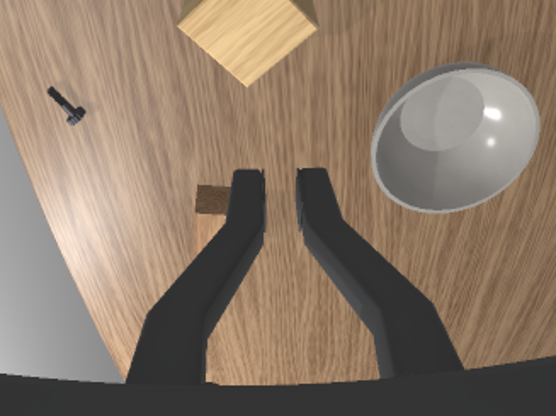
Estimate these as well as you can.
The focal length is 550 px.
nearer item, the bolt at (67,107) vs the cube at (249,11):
cube
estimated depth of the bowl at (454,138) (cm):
37.2
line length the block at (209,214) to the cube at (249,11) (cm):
16.2
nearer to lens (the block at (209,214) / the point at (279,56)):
point at (279,56)
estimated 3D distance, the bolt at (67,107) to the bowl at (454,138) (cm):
26.7
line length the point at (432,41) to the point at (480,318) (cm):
32.9
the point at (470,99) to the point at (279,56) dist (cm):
15.1
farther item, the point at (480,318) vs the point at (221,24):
point at (480,318)
